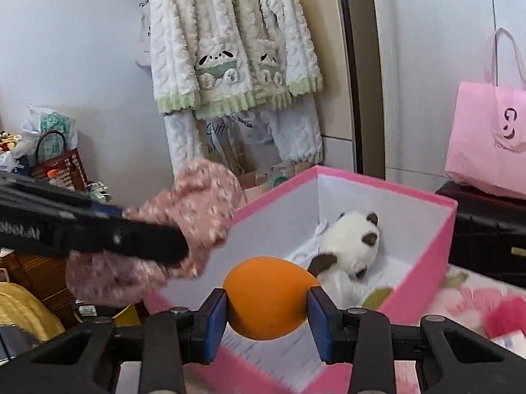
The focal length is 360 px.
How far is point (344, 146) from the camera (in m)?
1.292
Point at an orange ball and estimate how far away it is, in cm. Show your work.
Pixel: (266, 291)
Edges: (250, 338), (280, 259)
Size in pixels = √((280 − 250)² + (338 − 259)²) = 85 px
Real size ≈ 3.3 cm
Distance = focal length × real size ÷ size in pixels = 360 × 3.3 ÷ 85 = 14.0 cm
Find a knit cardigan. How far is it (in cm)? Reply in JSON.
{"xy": [232, 45], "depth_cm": 95.0}
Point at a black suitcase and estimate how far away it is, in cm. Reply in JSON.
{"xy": [503, 239], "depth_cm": 70.6}
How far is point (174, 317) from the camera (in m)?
0.099
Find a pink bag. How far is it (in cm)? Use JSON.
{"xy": [508, 142], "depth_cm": 69.7}
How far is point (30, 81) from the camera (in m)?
1.117
